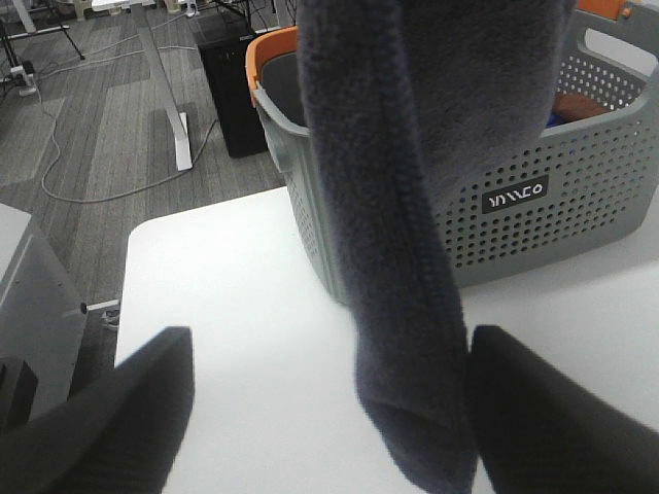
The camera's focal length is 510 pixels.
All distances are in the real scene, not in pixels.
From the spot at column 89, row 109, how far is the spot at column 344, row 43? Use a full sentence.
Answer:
The spot at column 89, row 109 and the spot at column 344, row 43 sit about 285.2cm from each other.
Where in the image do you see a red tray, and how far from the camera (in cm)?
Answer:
I don't see any red tray in this image.
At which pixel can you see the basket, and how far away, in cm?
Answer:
column 514, row 195, 43.5cm
